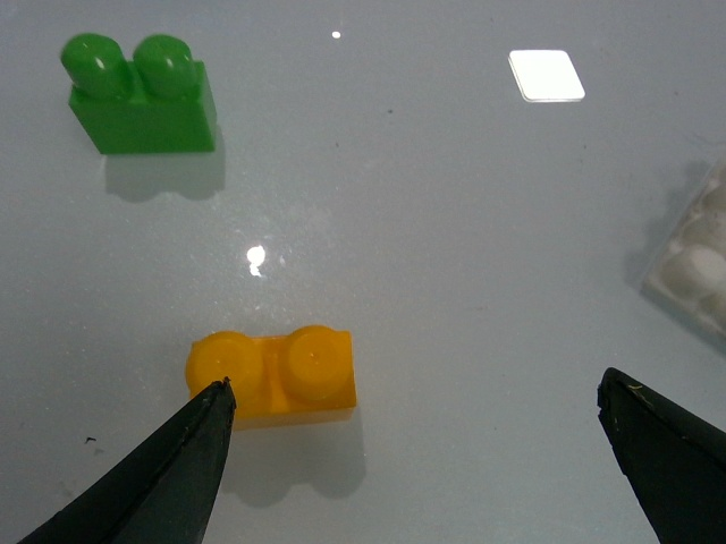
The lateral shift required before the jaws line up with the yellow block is 4 centimetres left.
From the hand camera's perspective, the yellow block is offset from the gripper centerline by 5 centimetres down.
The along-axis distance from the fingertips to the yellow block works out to 5 centimetres.
